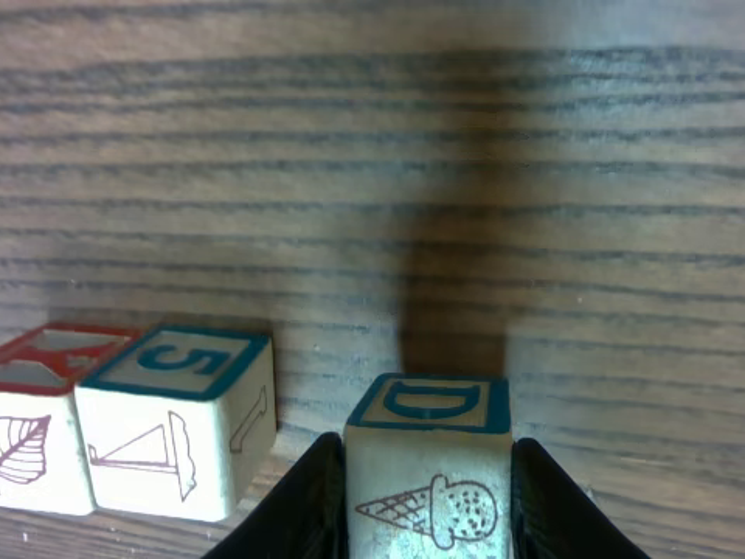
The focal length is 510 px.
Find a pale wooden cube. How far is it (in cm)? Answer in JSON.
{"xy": [17, 451], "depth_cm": 10.3}
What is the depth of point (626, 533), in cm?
13.7
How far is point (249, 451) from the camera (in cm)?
11.5
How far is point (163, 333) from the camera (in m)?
0.121
